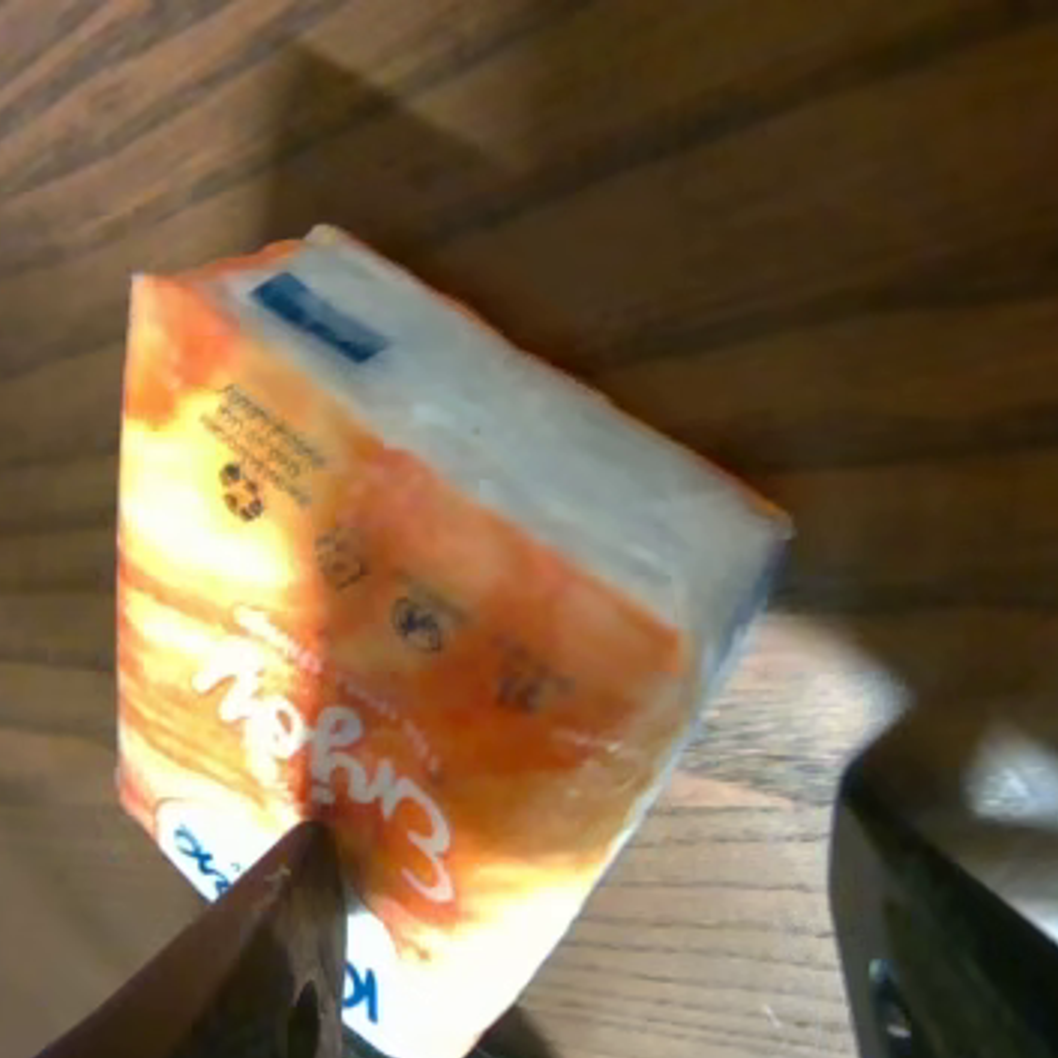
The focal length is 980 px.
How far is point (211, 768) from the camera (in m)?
0.098
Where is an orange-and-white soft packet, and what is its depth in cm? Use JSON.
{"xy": [445, 570], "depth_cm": 7.3}
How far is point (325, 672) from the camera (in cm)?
8.3
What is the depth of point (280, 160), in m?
0.092
